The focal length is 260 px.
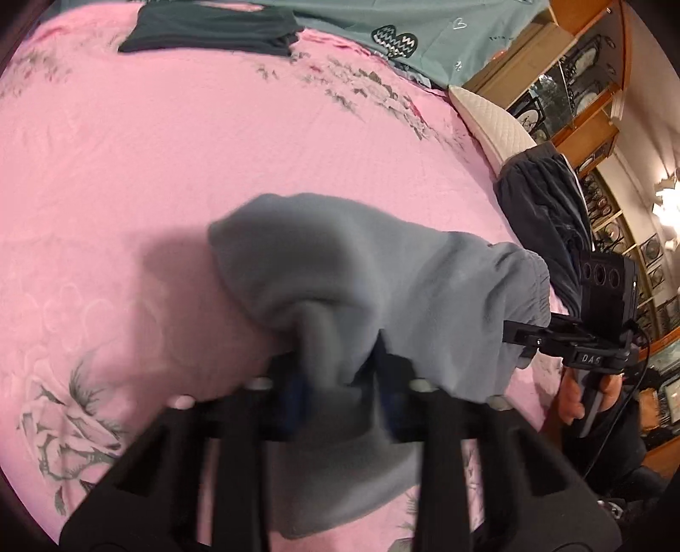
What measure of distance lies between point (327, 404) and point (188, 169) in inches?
6.29

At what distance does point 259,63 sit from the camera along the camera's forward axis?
24.3 centimetres

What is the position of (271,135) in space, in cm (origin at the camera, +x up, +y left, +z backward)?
(11.2, 5.7, -19.3)

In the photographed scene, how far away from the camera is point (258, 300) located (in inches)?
4.50

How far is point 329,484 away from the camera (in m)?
0.09

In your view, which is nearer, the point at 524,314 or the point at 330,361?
the point at 330,361

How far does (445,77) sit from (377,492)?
930mm

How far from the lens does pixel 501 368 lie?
17.4 centimetres

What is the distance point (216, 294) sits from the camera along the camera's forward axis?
12.0 centimetres

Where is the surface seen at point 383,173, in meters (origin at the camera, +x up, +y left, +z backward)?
(0.097, -0.044, -0.249)

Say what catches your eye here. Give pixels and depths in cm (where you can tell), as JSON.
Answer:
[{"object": "white quilted pillow", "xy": [488, 123], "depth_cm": 57.3}, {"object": "pink bedspread", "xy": [148, 169], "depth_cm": 12.6}, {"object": "folded dark green garment", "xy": [212, 30]}]

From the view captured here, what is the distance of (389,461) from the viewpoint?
0.10 meters

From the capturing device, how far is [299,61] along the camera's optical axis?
0.956 ft

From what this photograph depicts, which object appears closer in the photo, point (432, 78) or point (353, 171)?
point (353, 171)

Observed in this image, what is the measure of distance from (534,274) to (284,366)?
0.689ft

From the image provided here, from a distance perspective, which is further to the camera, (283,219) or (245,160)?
(245,160)

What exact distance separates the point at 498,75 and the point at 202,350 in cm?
117.6

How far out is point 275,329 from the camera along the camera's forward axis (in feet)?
0.39
